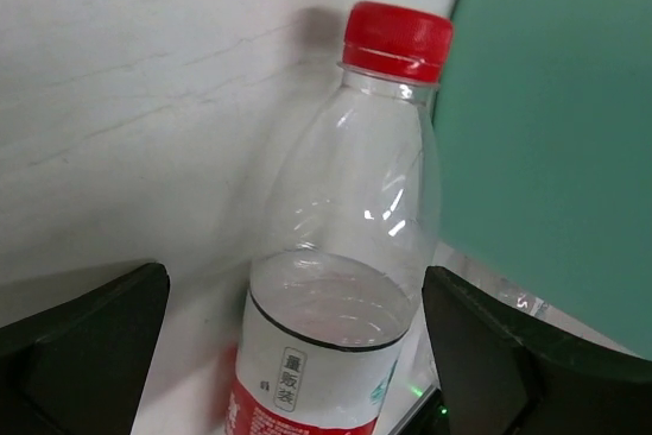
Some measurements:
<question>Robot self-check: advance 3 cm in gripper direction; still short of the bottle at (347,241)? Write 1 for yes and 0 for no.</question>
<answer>0</answer>
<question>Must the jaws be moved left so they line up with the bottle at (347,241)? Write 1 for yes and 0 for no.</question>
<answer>0</answer>
